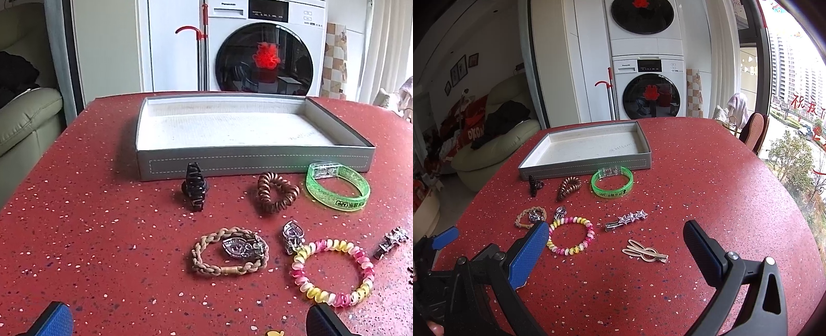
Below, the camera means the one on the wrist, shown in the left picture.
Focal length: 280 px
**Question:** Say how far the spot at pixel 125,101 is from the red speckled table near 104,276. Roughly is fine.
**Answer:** About 452 mm.

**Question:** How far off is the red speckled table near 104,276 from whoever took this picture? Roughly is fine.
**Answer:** About 184 mm.

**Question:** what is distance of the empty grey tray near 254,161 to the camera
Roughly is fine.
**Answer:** About 297 mm.

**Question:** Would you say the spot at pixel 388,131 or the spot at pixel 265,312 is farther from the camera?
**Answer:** The spot at pixel 388,131.

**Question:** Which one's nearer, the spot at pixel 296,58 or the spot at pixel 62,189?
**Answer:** The spot at pixel 62,189.

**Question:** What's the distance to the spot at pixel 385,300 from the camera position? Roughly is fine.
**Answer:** About 163 mm.

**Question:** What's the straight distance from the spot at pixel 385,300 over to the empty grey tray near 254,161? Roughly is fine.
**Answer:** About 188 mm.

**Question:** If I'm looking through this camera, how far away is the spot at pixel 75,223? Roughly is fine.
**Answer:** About 237 mm.

